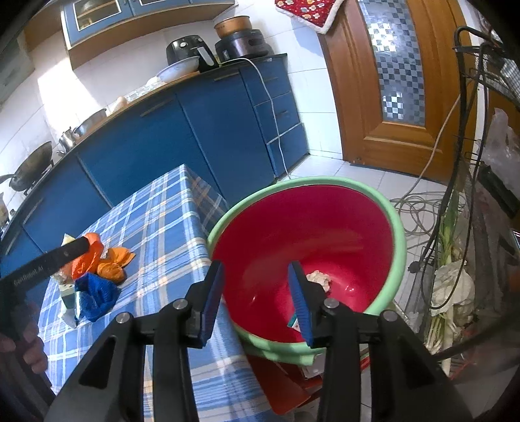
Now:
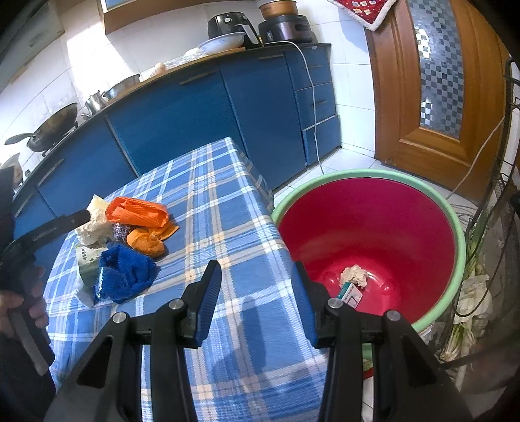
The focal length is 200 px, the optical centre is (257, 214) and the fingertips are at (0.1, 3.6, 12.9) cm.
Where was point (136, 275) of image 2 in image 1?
[102, 296]
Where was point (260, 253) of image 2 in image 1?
[189, 271]
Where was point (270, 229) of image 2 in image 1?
[199, 249]
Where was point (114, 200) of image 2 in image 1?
[83, 236]
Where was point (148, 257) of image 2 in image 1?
[110, 281]
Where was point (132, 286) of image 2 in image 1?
[100, 306]
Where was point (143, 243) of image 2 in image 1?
[107, 272]
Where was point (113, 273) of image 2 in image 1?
[84, 296]
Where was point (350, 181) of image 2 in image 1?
[289, 192]
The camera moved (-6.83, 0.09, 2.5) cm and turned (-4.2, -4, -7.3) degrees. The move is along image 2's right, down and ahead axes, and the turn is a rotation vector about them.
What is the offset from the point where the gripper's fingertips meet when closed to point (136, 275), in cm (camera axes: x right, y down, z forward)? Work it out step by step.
Match in image 1: (102, 296)
Lens distortion: too large to triangulate
Depth by eye: about 18.2 cm
Right of the camera: about -13.2 cm
Down from the camera: about 6.6 cm
Offset = (right, down, depth) - fingertips = (-13.2, 6.6, 18.2) - (0.1, 3.6, 12.9) = (-13.3, 3.0, 5.3) cm
Between the fingers? no
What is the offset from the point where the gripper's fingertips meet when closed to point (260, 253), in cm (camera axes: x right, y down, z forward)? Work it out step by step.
Match in image 1: (189, 271)
Lens distortion: too large to triangulate
Depth by eye: about 18.5 cm
Right of the camera = (x - centre x) * depth / focal length = (260 - 257) * 18.5 / 200 = 0.3 cm
Down from the camera = (y - centre y) * depth / focal length = (253 - 214) * 18.5 / 200 = 3.6 cm
Offset = (right, down, depth) - fingertips = (0.3, 3.6, 18.5) - (0.1, 3.6, 12.9) = (0.2, 0.0, 5.6) cm
Between the fingers? no
